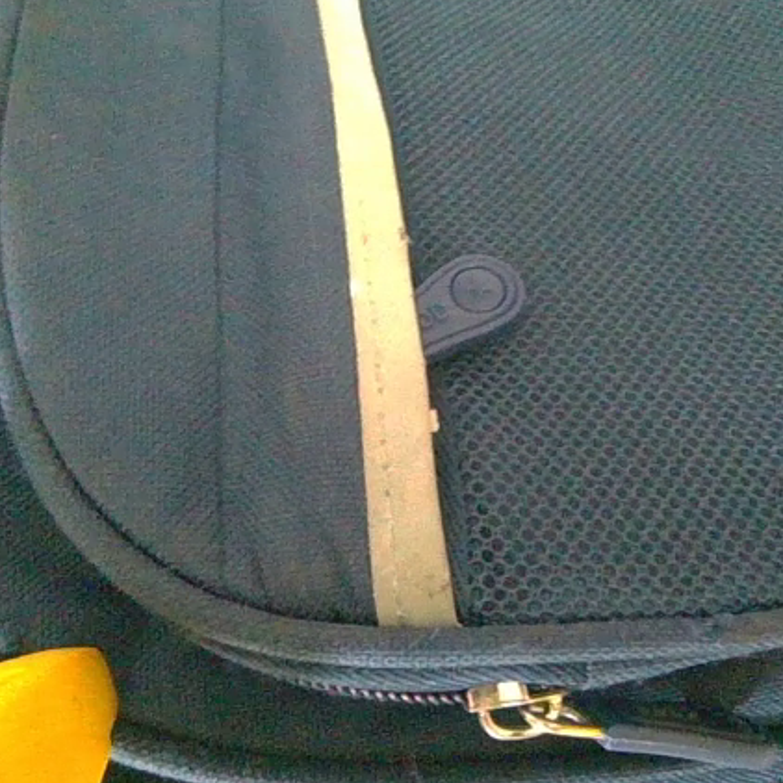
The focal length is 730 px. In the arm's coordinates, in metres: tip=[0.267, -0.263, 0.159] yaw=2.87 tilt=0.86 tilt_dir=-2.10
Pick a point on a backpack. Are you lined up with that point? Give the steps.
Backpack: pixel (405, 359)
Going straight down, the gripper lands at: (463, 683)
Gap right in the picture ~ -0.008 m
Gap up in the picture ~ 0.045 m
Picture right, in the arm's axes = (cos(yaw), sin(yaw)) = (cos(2.87), sin(2.87)) = (-0.963, 0.268)
Picture up, in the arm's axes = (-sin(yaw), cos(yaw)) = (-0.268, -0.963)
Move = gap right * picture right + gap up * picture up = -0.008 * (-0.963, 0.268) + 0.045 * (-0.268, -0.963) = (-0.004, -0.045) m
New position = tip + move = (0.267, -0.263) + (-0.004, -0.045) = (0.263, -0.308) m
Distance to move = sqrt((-0.004)**2 + (-0.045)**2) = 0.045 m
Lined up (within 0.02 m)? 0.045 >= 0.02, so no
